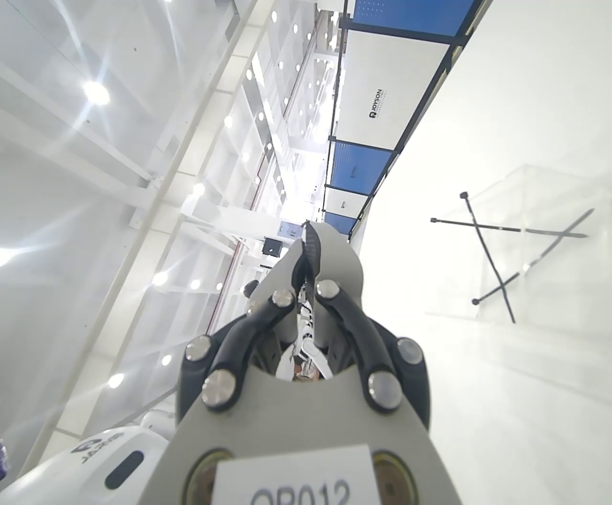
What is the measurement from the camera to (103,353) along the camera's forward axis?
2.822 meters

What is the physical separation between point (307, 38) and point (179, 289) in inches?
253.93

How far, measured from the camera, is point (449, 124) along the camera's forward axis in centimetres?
33.1

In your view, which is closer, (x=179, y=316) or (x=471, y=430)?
(x=471, y=430)

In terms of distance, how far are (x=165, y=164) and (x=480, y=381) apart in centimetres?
432.5

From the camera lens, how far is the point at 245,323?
0.076 metres

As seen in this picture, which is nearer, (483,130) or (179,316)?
(483,130)

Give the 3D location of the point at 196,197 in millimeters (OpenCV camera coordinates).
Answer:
(-2003, -618, 3377)

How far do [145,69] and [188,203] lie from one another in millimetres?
1791

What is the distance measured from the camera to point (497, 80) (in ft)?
0.763

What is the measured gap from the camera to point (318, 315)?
0.087m

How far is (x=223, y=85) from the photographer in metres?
3.703

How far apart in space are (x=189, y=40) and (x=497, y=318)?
487.0 cm

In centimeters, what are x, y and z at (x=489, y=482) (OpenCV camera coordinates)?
(10.6, 15.5, 13.2)

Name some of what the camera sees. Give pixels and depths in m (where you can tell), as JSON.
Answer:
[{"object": "zip ties", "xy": [500, 228]}, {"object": "tray", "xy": [526, 170], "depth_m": 0.168}]

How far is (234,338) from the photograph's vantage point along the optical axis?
7.0 cm

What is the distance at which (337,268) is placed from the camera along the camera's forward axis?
100 mm

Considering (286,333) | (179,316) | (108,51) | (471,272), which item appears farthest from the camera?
(179,316)
